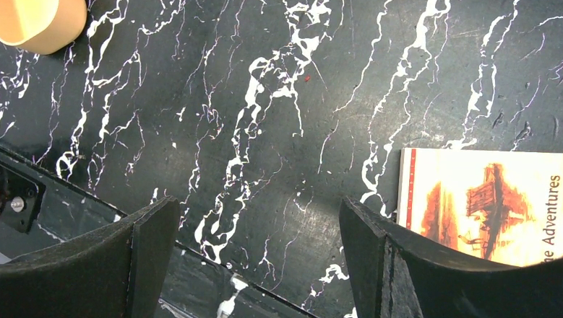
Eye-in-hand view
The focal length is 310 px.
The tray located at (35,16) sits 15.0 inches from the camera.
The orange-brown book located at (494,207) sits 9.7 inches from the camera.
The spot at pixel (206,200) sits 12.9 inches from the camera.
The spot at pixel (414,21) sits 11.1 inches from the camera.
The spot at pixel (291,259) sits 12.0 inches from the camera.
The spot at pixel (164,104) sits 13.5 inches from the camera.
